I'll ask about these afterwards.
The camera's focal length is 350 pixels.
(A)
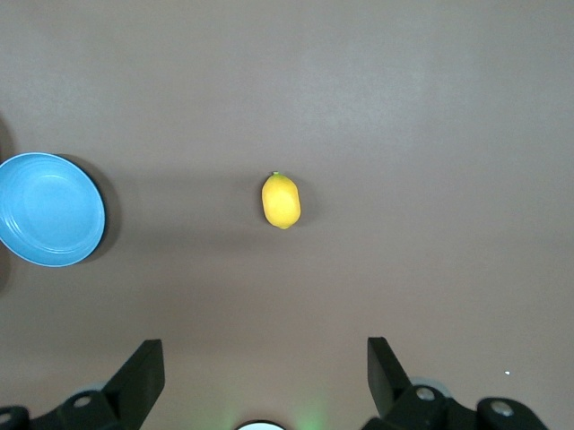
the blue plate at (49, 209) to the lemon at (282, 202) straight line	40.8 centimeters
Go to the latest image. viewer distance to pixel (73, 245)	60.6 centimeters
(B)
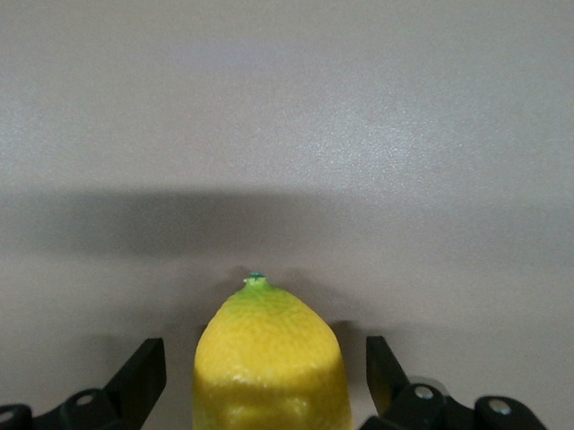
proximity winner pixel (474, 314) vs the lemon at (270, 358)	the lemon at (270, 358)
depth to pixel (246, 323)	13.0 centimeters
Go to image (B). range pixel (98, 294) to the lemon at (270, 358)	9.5 centimeters
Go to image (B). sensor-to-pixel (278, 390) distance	11.4 centimeters
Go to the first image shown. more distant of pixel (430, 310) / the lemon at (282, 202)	pixel (430, 310)
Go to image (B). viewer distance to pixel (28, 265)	16.1 centimeters
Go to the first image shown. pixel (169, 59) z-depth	54.8 centimeters
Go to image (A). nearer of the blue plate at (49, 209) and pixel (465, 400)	the blue plate at (49, 209)
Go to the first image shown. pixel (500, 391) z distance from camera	68.3 centimeters
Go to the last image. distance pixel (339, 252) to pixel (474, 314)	7.2 centimeters
